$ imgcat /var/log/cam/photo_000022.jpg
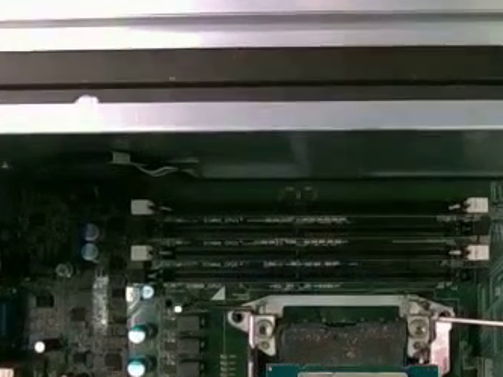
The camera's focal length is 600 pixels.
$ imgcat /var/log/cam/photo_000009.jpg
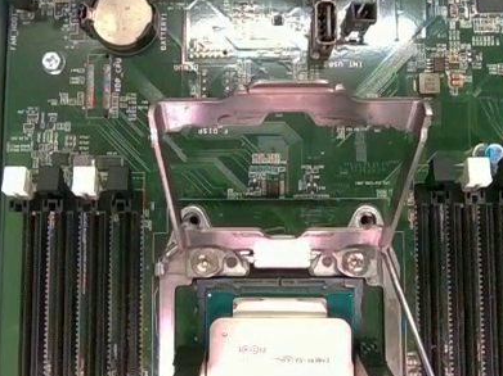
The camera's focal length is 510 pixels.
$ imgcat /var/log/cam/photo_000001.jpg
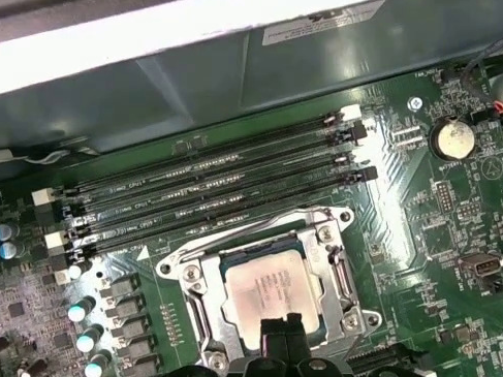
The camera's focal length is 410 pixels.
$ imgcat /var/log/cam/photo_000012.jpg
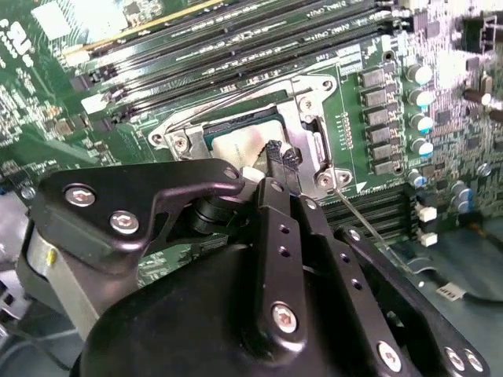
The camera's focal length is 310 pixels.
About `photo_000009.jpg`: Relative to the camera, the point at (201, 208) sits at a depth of seventeen centimetres.
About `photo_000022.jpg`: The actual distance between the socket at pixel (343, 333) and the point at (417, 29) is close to sixteen centimetres.
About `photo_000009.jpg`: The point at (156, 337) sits sixteen centimetres from the camera.
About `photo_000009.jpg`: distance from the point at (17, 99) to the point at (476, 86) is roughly fifteen centimetres
